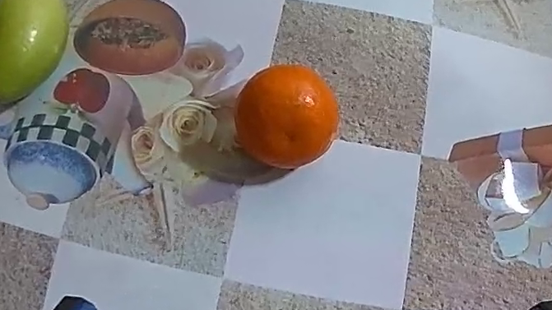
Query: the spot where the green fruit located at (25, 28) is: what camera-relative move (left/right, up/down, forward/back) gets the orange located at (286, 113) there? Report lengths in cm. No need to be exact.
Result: left 10 centimetres, up 4 centimetres and forward 1 centimetre
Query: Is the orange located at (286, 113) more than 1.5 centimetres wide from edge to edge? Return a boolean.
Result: true
